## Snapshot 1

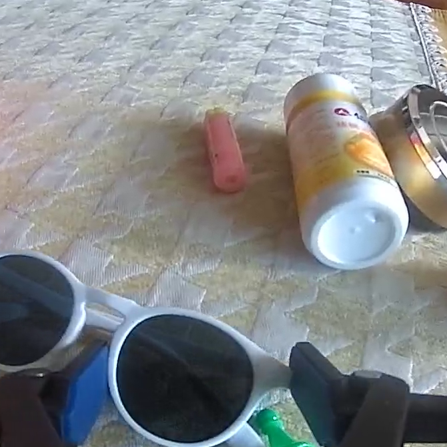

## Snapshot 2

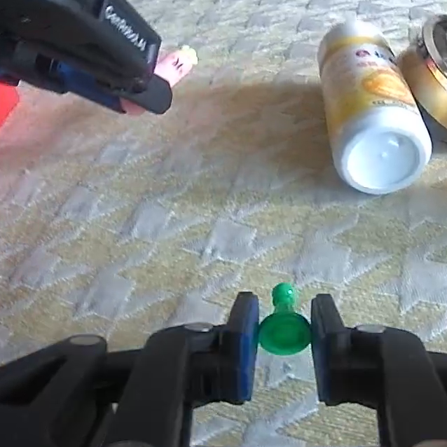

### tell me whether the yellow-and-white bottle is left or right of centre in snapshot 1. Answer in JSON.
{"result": "right"}

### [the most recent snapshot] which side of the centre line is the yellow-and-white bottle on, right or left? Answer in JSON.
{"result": "right"}

